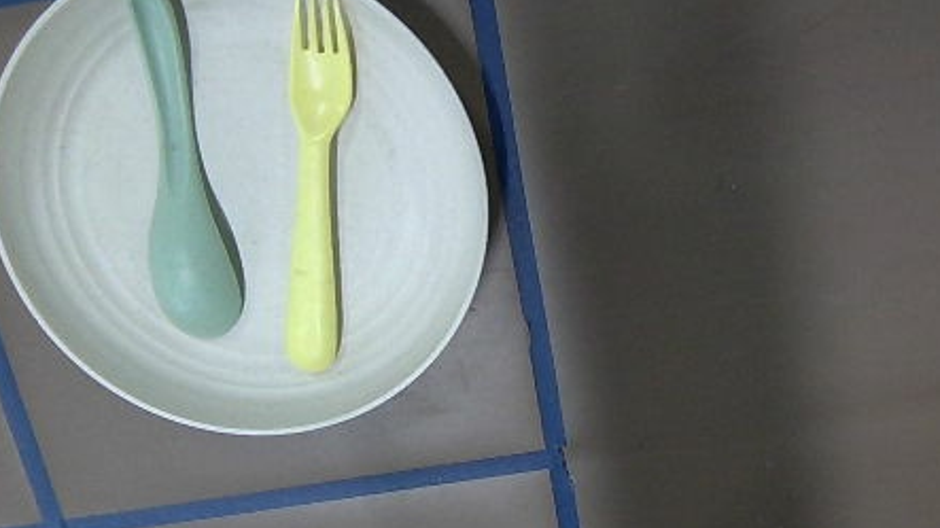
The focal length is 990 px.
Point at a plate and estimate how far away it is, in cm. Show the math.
Position in the image: (404, 200)
Endpoints: (51, 5), (419, 373)
Apparent span = sqrt((419 - 51)^2 + (373 - 5)^2) = 520 px
True span ≈ 20.3 cm
Depth = focal length * true span / apparent span = 990 * 20.3 / 520 = 38.6 cm
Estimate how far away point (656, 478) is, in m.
0.476
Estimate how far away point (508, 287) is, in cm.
44.5
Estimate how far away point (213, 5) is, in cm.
39.5
